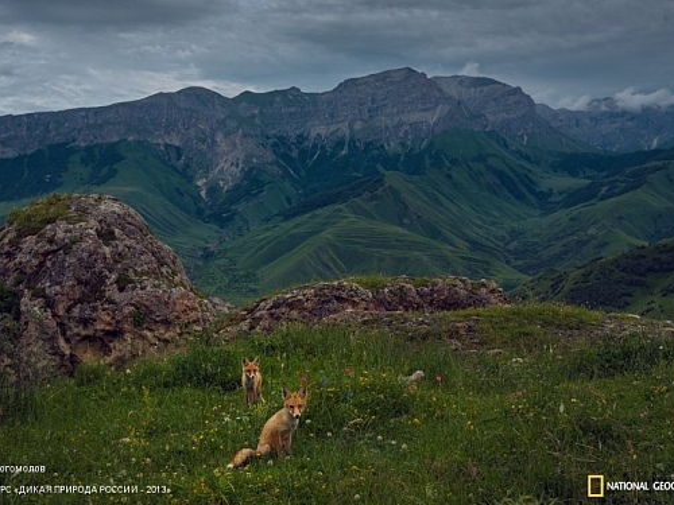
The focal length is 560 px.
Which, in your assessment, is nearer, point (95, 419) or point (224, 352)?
point (95, 419)

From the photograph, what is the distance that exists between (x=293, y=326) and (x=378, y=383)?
6.05 meters

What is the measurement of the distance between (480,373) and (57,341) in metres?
15.2

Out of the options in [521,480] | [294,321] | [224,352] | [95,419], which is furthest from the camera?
[294,321]

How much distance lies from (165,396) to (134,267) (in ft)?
39.1

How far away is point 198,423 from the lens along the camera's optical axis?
36.5 feet

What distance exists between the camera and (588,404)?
9.80 m

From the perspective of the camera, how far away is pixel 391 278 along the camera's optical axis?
2616cm

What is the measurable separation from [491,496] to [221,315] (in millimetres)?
19131

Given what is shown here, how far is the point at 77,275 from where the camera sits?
73.0 feet

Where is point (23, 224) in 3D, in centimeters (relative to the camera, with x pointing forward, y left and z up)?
(2440, 1351, 121)

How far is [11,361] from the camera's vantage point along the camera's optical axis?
1464 centimetres

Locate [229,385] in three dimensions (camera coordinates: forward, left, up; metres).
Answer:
(13.62, 2.59, -3.23)

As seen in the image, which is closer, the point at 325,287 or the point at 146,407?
the point at 146,407

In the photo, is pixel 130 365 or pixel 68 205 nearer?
pixel 130 365

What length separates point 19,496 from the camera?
881 centimetres

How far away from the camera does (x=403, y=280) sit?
25.7 metres

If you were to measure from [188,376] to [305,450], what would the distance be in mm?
5273

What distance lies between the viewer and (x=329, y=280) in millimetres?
24476

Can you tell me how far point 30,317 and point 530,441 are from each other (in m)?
17.7

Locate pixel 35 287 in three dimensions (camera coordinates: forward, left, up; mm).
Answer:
(21517, 11454, -1339)

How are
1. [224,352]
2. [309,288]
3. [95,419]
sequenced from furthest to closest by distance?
[309,288]
[224,352]
[95,419]

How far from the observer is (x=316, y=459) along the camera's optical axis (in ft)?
30.3
